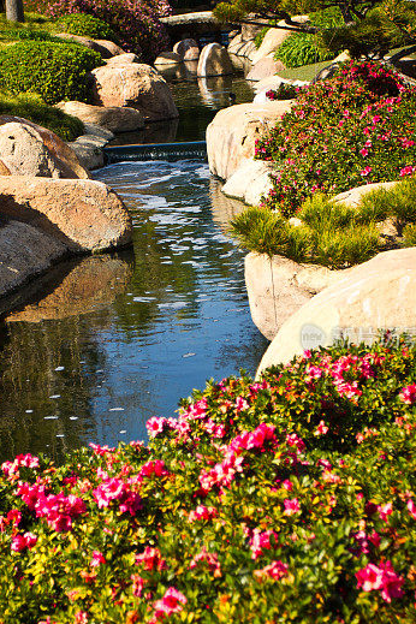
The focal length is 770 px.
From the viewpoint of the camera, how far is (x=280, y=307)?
700 centimetres

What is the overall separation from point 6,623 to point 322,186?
7999 millimetres

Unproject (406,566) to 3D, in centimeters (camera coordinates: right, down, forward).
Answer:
(65, 84, 253)

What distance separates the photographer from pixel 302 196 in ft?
33.2

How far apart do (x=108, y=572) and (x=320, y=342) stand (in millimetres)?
2615

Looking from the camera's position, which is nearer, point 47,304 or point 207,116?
point 47,304

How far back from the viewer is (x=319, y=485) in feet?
10.4

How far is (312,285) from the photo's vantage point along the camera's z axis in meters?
6.74

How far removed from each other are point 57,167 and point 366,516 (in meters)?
10.0

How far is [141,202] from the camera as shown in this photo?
45.1 ft

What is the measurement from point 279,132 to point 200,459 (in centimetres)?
984

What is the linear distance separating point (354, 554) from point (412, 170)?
709cm

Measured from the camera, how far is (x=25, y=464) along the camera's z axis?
3.90 metres

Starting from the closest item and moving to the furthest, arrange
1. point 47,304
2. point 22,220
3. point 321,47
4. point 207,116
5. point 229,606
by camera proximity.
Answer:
1. point 229,606
2. point 47,304
3. point 22,220
4. point 321,47
5. point 207,116

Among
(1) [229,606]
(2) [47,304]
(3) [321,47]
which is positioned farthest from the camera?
(3) [321,47]

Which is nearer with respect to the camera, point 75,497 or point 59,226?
point 75,497

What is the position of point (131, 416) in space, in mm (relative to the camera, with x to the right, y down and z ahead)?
(-610, 836, 6090)

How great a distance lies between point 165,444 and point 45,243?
712 cm

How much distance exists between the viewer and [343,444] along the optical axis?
3.94 metres

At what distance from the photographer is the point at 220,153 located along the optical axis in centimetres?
1458

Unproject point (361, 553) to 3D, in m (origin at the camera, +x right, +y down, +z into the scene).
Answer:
(0.53, 0.84, 2.68)

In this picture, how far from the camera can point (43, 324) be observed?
8.34 metres

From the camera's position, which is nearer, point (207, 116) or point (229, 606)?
point (229, 606)
